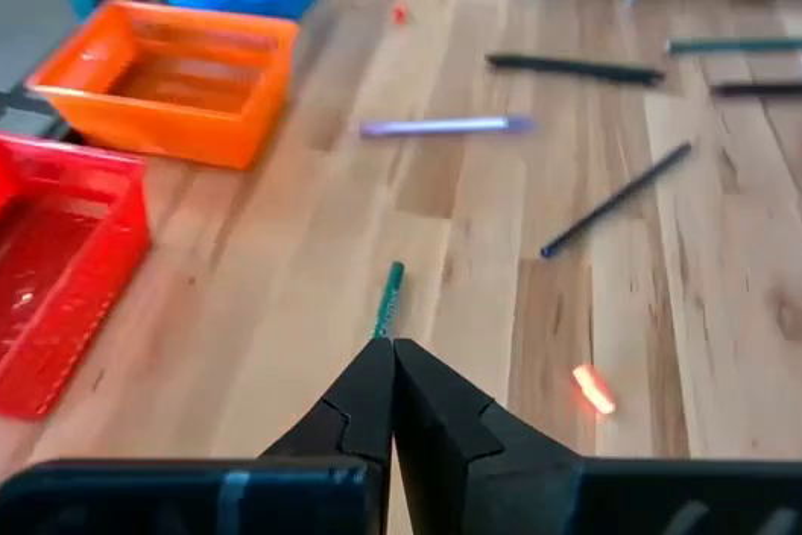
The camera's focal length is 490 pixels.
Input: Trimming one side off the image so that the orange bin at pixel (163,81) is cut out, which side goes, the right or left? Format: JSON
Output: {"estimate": "left"}
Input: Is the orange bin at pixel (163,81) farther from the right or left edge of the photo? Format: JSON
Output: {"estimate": "right"}
